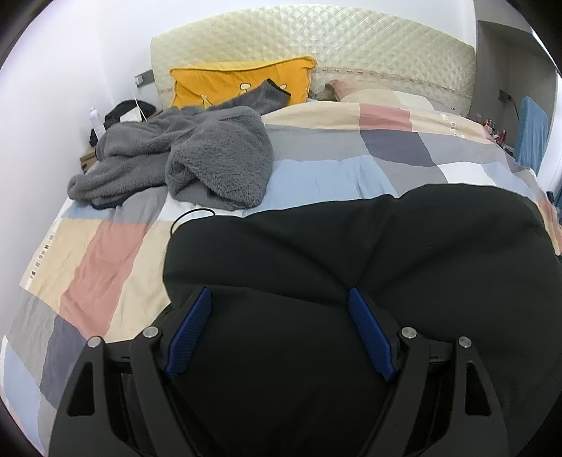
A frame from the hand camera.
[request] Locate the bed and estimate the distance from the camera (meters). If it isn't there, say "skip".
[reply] (116, 260), 0.284 metres
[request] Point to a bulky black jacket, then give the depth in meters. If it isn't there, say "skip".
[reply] (351, 253), 0.113 metres
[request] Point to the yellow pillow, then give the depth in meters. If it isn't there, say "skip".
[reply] (225, 83), 0.721 metres
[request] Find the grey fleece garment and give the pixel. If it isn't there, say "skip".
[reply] (197, 155)
